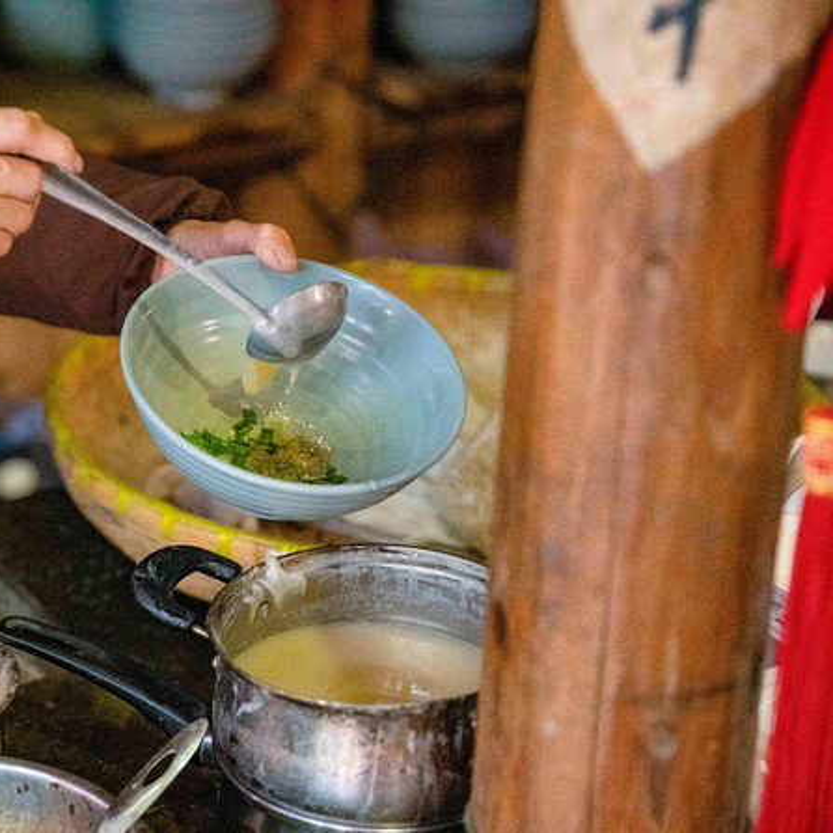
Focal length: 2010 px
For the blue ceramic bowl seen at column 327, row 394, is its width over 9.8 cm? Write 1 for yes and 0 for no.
1
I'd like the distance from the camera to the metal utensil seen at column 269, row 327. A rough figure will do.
Around 117 cm.
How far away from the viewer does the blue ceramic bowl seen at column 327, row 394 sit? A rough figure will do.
It's roughly 122 cm from the lens.
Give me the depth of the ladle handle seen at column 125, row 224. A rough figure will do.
I'd estimate 112 cm.
